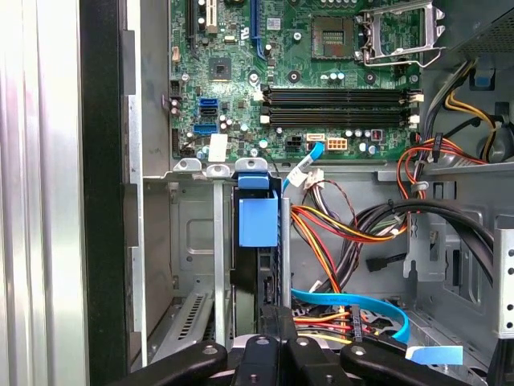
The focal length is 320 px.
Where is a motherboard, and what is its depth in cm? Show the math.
Position in the image: (270, 74)
Opposite edges: (169, 80), (419, 80)
Span in the image = 419 - 169 = 250 px
Physical span ~ 24.1 cm
Distance = focal length * physical span / span in the image = 320 * 24.1 / 250 = 30.8 cm
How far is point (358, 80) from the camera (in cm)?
30.9
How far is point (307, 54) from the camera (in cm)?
30.7
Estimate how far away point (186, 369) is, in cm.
9.3
